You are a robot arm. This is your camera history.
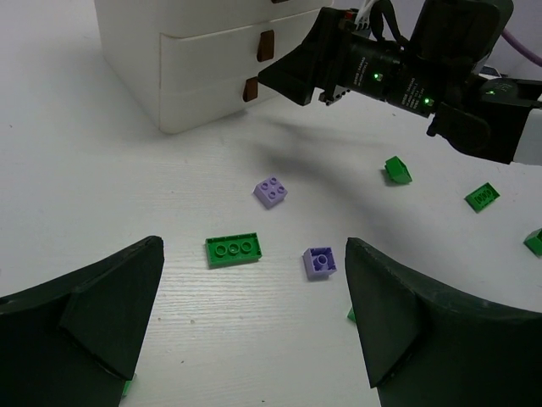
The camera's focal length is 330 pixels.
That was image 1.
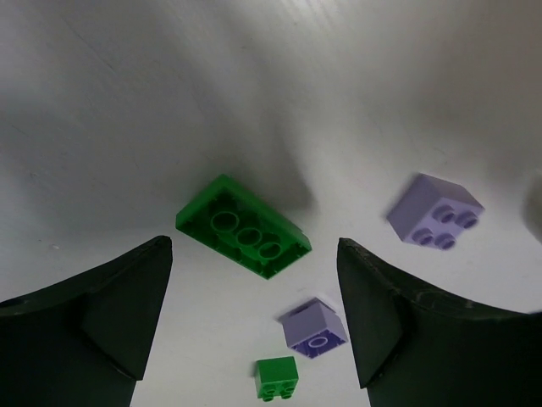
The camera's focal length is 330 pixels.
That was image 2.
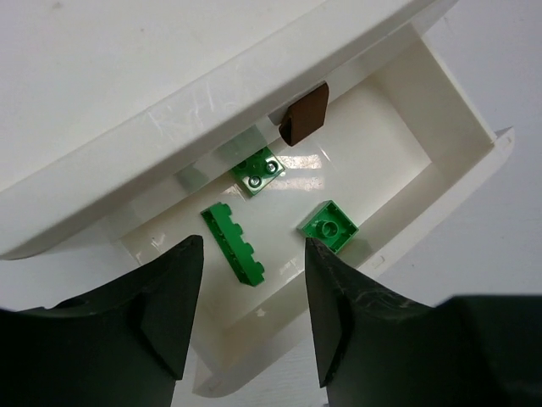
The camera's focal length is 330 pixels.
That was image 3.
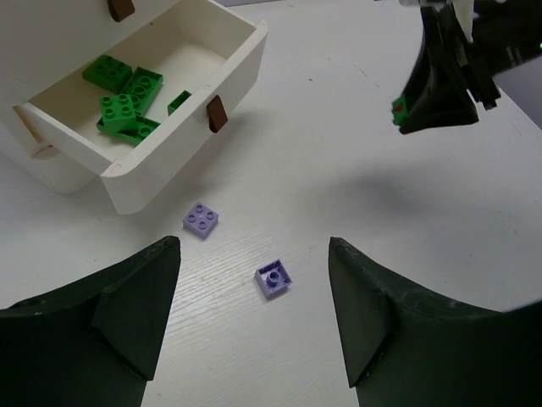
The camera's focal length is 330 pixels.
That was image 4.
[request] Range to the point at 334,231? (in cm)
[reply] 45.1
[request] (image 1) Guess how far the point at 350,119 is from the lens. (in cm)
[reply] 58.4
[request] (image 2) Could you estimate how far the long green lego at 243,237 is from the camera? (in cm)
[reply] 16.6
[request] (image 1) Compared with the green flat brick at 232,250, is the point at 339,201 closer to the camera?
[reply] No.
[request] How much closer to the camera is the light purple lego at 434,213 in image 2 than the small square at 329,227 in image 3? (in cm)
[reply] 9.1
